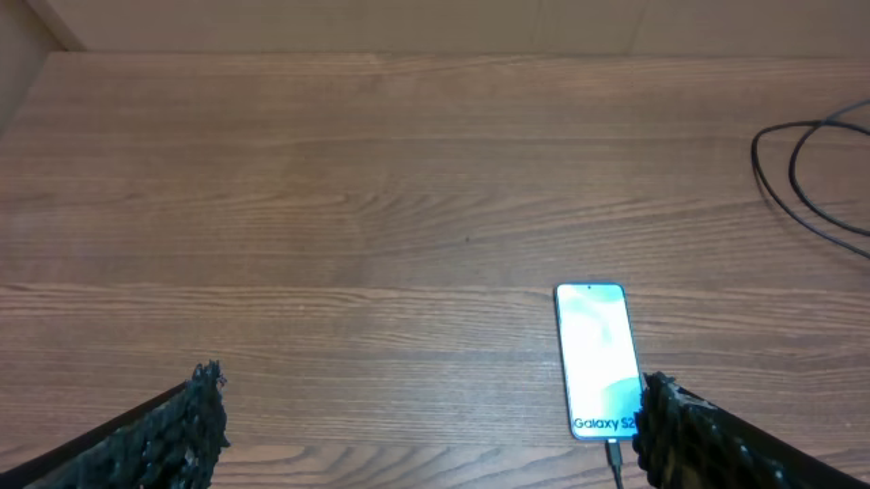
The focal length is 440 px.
The phone near (600, 359) lies roughly 40.3 centimeters from the fingertips.
